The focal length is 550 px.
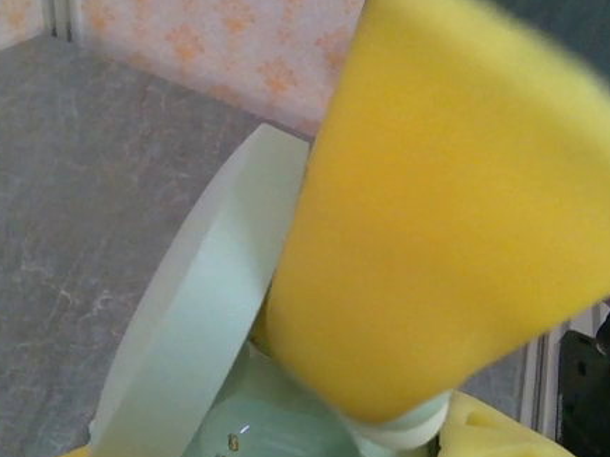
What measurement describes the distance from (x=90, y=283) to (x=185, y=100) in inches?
12.84

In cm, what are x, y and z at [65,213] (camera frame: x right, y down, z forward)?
(-22.3, -1.4, 50.4)

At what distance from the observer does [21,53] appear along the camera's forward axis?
0.707m

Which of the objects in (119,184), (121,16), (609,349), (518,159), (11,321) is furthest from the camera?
(121,16)

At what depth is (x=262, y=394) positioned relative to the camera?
7.4cm

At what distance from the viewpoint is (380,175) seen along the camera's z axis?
45 mm

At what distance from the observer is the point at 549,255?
4.2cm

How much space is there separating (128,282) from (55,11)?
506 mm

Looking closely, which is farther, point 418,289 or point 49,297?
point 49,297

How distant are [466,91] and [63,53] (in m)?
0.797

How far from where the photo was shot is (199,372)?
0.053m

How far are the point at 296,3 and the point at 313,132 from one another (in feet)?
0.549

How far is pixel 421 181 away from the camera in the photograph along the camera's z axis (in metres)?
0.044

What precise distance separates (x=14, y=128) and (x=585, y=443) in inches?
24.22

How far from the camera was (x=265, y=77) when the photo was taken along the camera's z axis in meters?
0.734

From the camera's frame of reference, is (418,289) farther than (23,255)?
No

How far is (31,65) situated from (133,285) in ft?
1.321

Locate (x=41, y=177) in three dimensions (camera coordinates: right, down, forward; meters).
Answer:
(-0.260, -0.051, 0.535)

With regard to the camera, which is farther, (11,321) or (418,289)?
(11,321)

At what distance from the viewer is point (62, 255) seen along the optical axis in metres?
0.465

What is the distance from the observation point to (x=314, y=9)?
2.162 ft

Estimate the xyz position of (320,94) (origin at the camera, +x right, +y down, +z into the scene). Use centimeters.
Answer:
(2.0, -17.4, 71.9)

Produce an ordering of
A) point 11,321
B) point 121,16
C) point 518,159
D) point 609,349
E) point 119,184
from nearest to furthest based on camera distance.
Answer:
point 518,159
point 609,349
point 11,321
point 119,184
point 121,16
